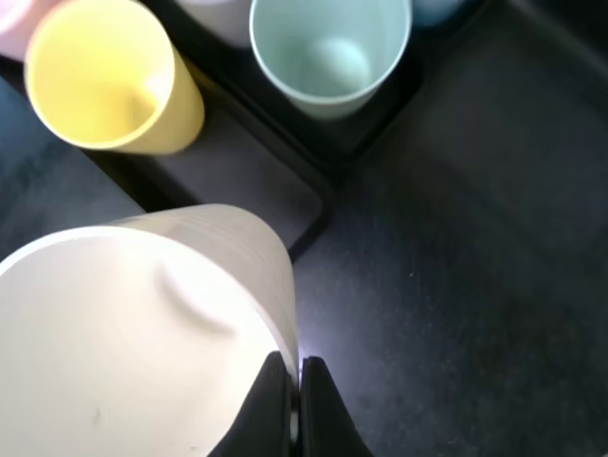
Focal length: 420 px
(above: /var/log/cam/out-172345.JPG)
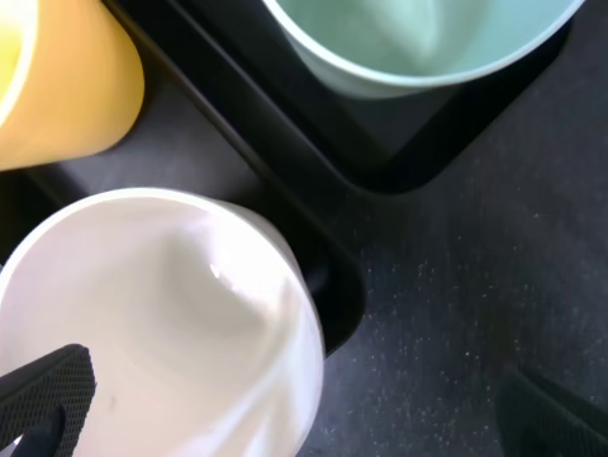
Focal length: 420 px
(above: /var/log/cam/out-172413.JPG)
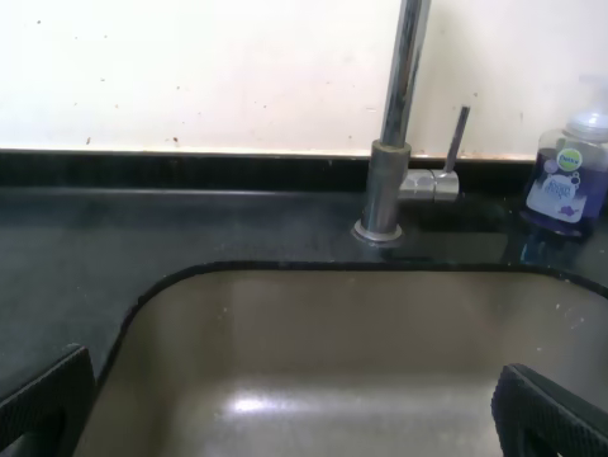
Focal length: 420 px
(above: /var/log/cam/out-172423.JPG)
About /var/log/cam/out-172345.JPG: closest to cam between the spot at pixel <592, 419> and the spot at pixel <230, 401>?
The spot at pixel <230, 401>
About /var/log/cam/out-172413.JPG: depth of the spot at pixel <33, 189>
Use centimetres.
17 cm
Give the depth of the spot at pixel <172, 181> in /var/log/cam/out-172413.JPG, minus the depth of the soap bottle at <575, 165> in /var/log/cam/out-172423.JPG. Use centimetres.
-25 cm
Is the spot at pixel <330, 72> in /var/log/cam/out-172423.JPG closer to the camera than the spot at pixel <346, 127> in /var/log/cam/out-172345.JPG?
No
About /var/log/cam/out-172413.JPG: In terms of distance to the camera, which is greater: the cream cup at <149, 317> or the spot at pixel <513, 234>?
The spot at pixel <513, 234>
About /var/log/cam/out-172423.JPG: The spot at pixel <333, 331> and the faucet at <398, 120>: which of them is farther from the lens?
The spot at pixel <333, 331>
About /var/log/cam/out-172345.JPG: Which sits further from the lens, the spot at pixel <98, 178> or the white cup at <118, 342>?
The spot at pixel <98, 178>
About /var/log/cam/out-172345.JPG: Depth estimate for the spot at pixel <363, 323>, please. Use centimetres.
28 cm
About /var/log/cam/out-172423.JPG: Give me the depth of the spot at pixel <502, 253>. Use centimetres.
42 cm
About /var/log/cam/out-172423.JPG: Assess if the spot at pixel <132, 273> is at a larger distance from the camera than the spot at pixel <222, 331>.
No
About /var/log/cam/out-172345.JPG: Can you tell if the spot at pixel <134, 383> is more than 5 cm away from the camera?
Yes
